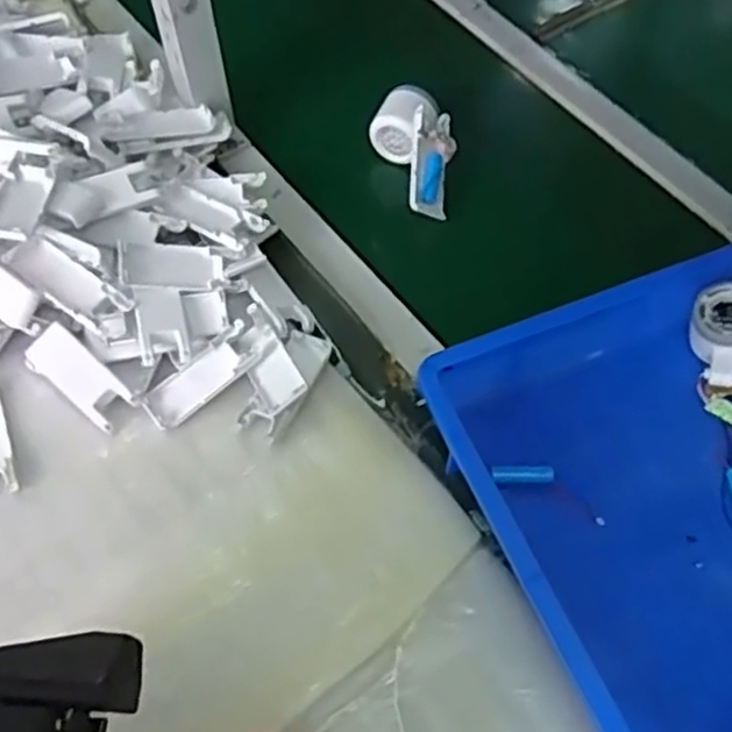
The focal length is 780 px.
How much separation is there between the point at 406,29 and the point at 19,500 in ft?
2.475

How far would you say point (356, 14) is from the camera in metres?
1.025

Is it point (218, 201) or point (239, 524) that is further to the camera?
point (218, 201)

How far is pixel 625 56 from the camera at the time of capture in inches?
38.94

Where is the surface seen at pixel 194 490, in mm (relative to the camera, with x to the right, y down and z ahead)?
(-131, 97, 602)

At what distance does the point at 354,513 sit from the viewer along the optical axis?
0.587 meters

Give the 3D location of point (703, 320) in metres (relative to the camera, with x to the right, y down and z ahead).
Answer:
(0.279, -0.036, 0.640)

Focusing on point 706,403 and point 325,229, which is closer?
point 706,403

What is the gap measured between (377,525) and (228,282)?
24.7cm

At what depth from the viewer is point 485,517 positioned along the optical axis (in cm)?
59.1

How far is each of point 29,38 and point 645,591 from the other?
0.771 m

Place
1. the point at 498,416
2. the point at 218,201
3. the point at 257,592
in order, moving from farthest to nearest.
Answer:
the point at 218,201 → the point at 498,416 → the point at 257,592

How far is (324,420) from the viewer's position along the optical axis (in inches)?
25.01

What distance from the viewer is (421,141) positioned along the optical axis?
757mm

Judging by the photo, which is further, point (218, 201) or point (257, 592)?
point (218, 201)

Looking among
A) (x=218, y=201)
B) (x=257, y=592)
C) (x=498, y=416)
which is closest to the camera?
(x=257, y=592)

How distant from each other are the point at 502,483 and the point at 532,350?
107 millimetres

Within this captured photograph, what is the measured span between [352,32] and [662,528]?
2.474 ft

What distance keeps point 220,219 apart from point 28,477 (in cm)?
26.7

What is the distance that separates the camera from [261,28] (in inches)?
40.68

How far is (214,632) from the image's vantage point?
538 millimetres

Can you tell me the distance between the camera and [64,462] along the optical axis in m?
0.619

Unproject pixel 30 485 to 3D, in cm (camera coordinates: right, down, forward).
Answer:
(-25.8, 9.4, 60.9)
